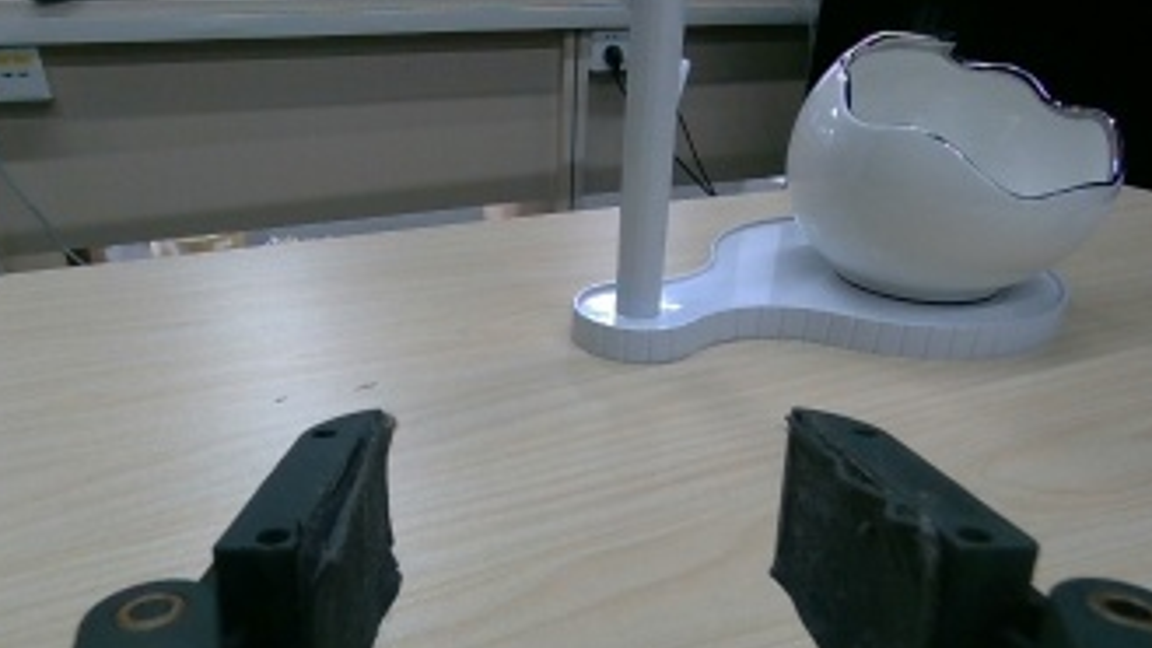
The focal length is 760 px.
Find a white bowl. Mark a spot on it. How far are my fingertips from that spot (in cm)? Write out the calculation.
Where the fingertips would meet: pixel (590, 460), depth ≈ 11.4 cm
White bowl: pixel (954, 173), depth ≈ 29.6 cm
Forward = object depth - fingertip depth = 29.6 - 11.4 = 18.2 cm
Right of the fingertips ≈ 15.8 cm
Down from the fingertips ≈ -10.0 cm
Straight-line distance = √(forward² + right² + down²) = √(18.2² + 15.8² + (-10.0)²) = 26.1 cm
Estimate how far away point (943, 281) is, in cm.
33.0
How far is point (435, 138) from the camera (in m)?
1.601
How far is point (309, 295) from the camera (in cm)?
39.6
